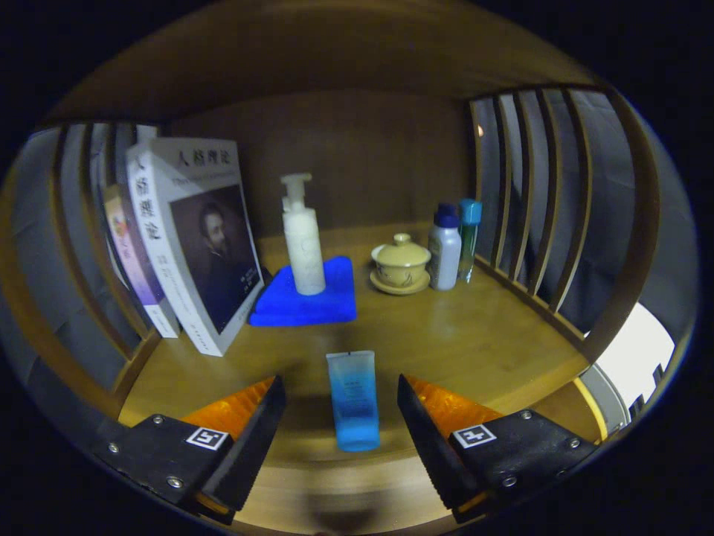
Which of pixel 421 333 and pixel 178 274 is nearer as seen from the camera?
pixel 178 274

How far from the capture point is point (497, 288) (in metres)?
0.349

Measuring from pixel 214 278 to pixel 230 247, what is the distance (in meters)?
0.056

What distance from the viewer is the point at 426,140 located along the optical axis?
369 millimetres

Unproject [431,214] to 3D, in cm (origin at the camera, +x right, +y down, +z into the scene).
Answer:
(14.4, -11.9, 44.3)

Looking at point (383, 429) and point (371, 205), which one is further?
point (371, 205)

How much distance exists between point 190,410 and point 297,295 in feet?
0.701

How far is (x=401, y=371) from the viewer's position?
0.216 m

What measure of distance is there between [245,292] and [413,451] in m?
0.288

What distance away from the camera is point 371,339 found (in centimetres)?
26.4

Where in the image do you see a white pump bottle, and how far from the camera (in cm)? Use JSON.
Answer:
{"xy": [303, 238], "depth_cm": 30.1}

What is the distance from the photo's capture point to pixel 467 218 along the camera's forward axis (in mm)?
334

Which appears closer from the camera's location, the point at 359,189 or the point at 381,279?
the point at 381,279

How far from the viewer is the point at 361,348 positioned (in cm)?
25.0

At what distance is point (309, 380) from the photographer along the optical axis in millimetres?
206

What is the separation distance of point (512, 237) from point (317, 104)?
1.332ft

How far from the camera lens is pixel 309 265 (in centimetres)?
31.9

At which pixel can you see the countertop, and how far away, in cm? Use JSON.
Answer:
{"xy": [481, 335], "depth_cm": 25.2}

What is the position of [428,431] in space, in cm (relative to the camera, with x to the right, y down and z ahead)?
(3.3, 7.9, 7.8)
